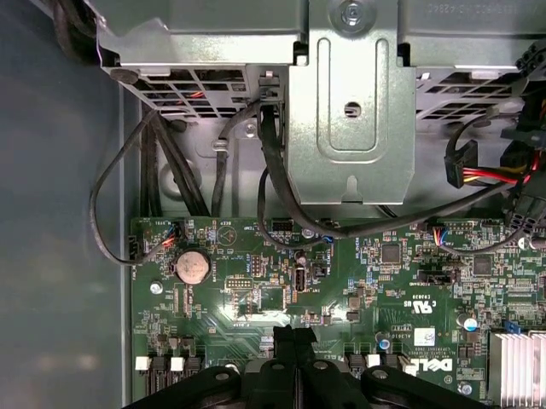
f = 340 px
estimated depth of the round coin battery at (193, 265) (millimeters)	204
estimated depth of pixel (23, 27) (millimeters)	123
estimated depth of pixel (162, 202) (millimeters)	227
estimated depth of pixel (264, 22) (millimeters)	127
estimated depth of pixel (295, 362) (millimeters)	113
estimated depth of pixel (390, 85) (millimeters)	127
